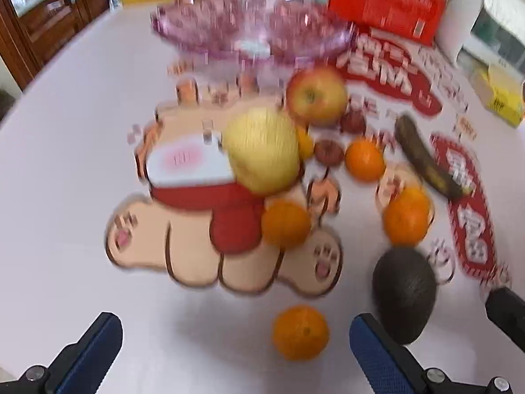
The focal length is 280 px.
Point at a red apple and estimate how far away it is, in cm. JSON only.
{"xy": [317, 95], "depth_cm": 23.8}
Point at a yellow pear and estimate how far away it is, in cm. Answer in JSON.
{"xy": [260, 141], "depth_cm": 18.6}
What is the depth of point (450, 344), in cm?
19.6
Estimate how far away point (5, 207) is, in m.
0.241
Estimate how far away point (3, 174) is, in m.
0.258
